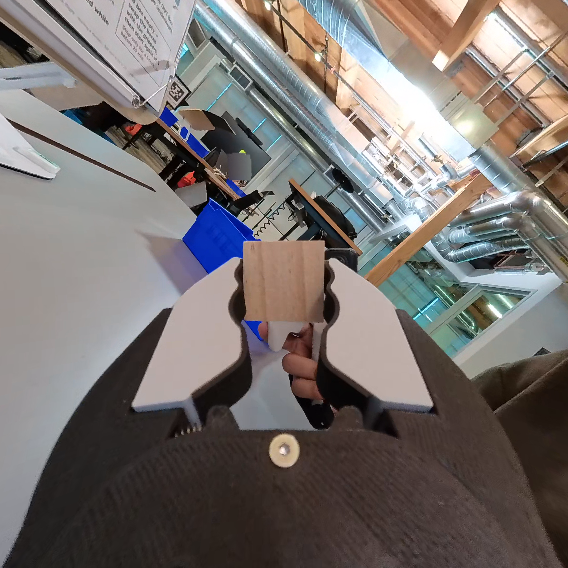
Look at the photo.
**Question:** How far away from the viewer does the spot at pixel (500, 183) sit?
**Answer:** About 7.6 feet.

**Question:** I want to know how far the spot at pixel (344, 45) is from the camera.
**Answer:** About 8.2 feet.

**Question:** The spot at pixel (465, 183) — depth?
**Answer:** About 10.2 feet.

**Question:** What distance is the spot at pixel (444, 165) from the camera at?
**Answer:** About 8.8 feet.

**Question:** Guess how far the spot at pixel (499, 333) is from the lens.
**Answer:** About 8.7 feet.

**Question:** Using depth, how far is the spot at pixel (444, 165) from the spot at pixel (499, 333)?
**Answer:** About 6.3 feet.

**Question:** What's the spatial distance between the spot at pixel (465, 183) and the spot at pixel (344, 45)?
**Answer:** About 7.0 feet.

